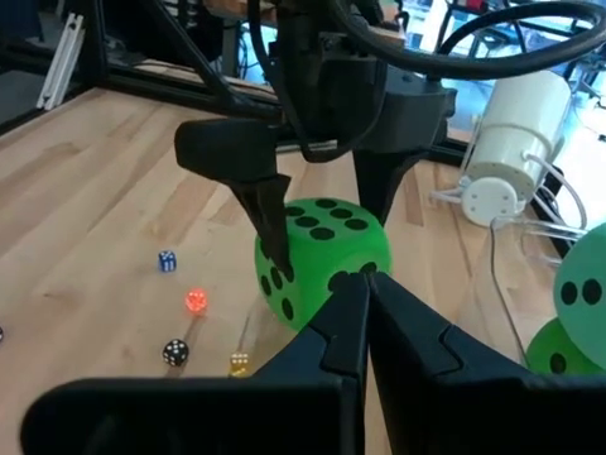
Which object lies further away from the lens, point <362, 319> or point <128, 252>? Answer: point <128, 252>
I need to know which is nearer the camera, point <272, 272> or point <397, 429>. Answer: point <397, 429>
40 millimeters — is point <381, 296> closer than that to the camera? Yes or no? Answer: No
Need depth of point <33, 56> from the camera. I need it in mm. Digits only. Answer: 718
